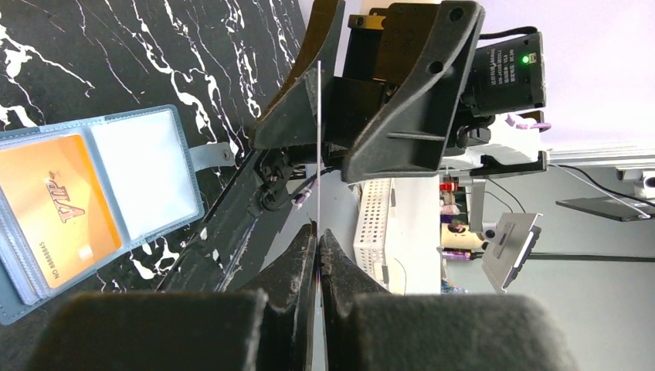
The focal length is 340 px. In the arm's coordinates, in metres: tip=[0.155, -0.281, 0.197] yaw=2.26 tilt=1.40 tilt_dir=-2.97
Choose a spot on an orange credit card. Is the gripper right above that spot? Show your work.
Orange credit card: pixel (49, 178)
Spot straight below the gripper: (59, 230)
Offset right in the image: about -0.009 m
Offset up in the image: about 0.031 m
Image right, in the arm's axes = (cos(yaw), sin(yaw)) = (cos(2.26), sin(2.26)) = (-0.636, 0.772)
Image up, in the arm's axes = (-sin(yaw), cos(yaw)) = (-0.772, -0.636)
Move = offset right * image right + offset up * image up = -0.009 * (-0.636, 0.772) + 0.031 * (-0.772, -0.636) = (-0.018, -0.027) m
New position = tip + move = (0.155, -0.281) + (-0.018, -0.027) = (0.137, -0.308) m
Distance to move = sqrt((-0.018)^2 + (-0.027)^2) = 0.032 m
Lined up (within 0.02 m)? 0.032 >= 0.02, so no
